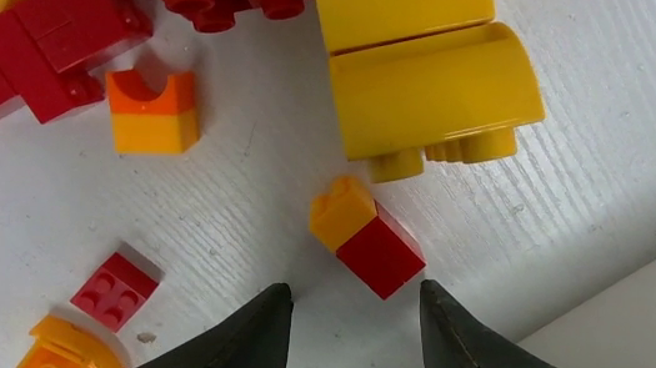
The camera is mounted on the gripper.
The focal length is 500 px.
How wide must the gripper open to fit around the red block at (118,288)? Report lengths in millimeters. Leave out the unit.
15

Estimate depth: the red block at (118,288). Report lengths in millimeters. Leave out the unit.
139

